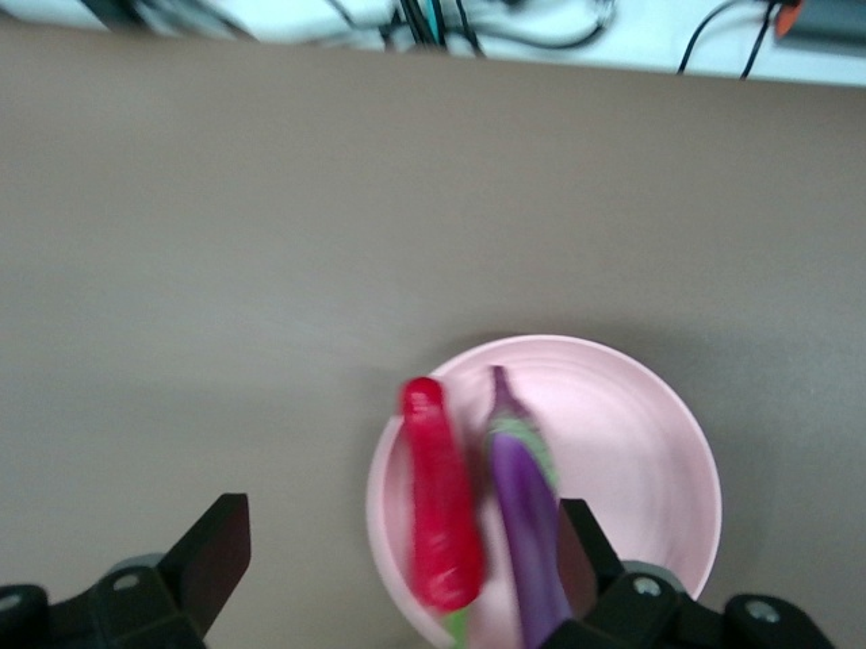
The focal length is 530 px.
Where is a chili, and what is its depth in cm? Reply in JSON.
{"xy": [440, 500], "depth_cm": 28.4}
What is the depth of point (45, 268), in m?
0.357
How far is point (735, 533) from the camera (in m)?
0.318
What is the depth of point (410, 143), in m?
0.342
